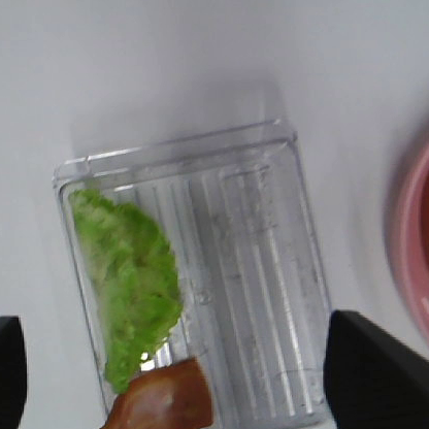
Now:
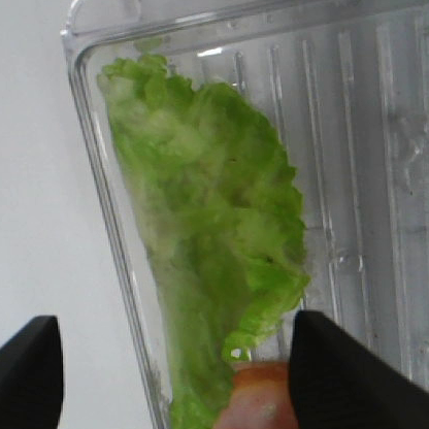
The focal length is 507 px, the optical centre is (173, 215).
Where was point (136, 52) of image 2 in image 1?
[85, 187]
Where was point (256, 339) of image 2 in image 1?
[155, 347]
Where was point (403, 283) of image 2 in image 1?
[233, 307]
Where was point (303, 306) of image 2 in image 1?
[182, 328]
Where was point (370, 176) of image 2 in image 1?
[208, 249]
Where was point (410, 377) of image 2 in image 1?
[247, 366]
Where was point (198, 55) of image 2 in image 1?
[115, 189]
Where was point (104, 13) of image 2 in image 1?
[66, 171]
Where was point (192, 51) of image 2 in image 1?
[112, 187]
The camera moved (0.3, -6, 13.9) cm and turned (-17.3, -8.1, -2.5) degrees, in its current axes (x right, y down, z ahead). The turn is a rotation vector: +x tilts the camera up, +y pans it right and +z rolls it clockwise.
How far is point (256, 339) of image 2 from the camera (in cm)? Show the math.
Match in image 1: (155, 347)
Lens distortion: small
With the camera's turn undone = (155, 347) rotated by (17.3, 8.1, 2.5) degrees = (225, 192)
Shift in y = 192 - 339 = -147 px
Pixels from centre = 192 - 215 = -23 px
Depth = (focal length · move down - pixels from centre · move ahead) / shift = (507 · (-6) - (-23) · 13.9) / (-147) = (-3042 - (-319.7)) / (-147) = -2722.3 / (-147) = 18.5 cm
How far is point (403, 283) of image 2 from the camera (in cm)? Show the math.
Match in image 1: (233, 307)
Lens distortion: small
With the camera's turn undone = (233, 307) rotated by (17.3, 8.1, 2.5) degrees = (306, 157)
Shift in y = 157 - 283 = -126 px
Pixels from centre = 157 - 215 = -58 px
Depth = (focal length · move down - pixels from centre · move ahead) / shift = (507 · (-6) - (-58) · 13.9) / (-126) = (-3042 - (-806.2)) / (-126) = -2235.8 / (-126) = 17.7 cm
